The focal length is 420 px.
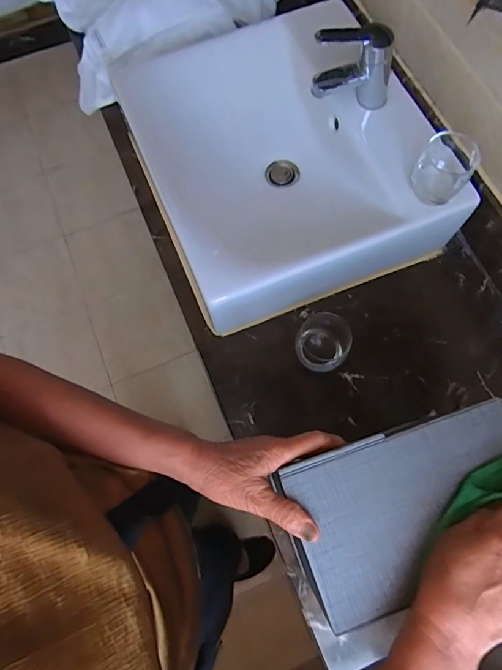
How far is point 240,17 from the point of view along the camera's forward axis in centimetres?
77.8

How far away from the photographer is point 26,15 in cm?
148.2

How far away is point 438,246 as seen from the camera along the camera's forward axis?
70.4 centimetres

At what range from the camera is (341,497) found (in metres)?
0.38

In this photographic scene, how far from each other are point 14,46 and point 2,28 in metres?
0.09

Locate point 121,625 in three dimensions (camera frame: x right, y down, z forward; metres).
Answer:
(-0.078, 0.176, 0.254)

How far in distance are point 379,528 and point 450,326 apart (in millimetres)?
430

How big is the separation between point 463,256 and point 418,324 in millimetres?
154

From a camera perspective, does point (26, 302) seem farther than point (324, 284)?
Yes

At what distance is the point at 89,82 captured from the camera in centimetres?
84.6

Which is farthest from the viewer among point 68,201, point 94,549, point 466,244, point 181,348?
point 68,201

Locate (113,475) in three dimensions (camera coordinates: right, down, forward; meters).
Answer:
(-0.123, 0.126, 0.375)

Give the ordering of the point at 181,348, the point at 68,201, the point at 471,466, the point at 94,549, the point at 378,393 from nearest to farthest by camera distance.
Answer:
the point at 94,549 → the point at 471,466 → the point at 378,393 → the point at 181,348 → the point at 68,201

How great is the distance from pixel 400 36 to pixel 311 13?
0.523 feet

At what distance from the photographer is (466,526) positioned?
34.5cm

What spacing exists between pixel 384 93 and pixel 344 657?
81.8cm

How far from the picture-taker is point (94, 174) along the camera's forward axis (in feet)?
5.00

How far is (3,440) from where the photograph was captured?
0.28m

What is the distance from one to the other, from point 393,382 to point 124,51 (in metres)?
0.77

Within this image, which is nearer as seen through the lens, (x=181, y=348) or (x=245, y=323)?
(x=245, y=323)

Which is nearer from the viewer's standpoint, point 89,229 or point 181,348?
point 181,348

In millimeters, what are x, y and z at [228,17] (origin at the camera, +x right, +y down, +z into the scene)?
(-42, -584, 769)

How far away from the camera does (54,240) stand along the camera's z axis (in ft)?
4.74
